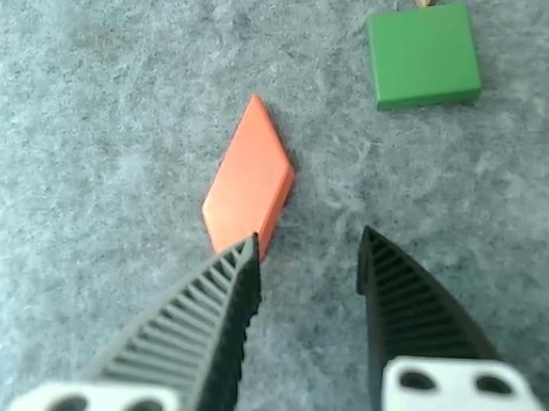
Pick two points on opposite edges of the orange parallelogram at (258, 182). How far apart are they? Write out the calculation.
Physical size ~ 2.5 cm
Opposite edges: (219, 166), (288, 194)
Size in pixels = sqrt((288 - 219)**2 + (194 - 166)**2) = 74 px
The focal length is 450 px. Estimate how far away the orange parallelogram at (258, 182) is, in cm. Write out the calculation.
Distance from the camera = focal length * physical size / size in pixels = 450 * 2.5 / 74 = 15.2 cm
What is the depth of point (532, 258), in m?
0.133
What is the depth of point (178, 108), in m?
0.164
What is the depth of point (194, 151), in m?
0.159
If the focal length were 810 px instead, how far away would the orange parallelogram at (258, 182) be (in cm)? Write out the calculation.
Distance from the camera = focal length * physical size / size in pixels = 810 * 2.5 / 74 = 27.4 cm
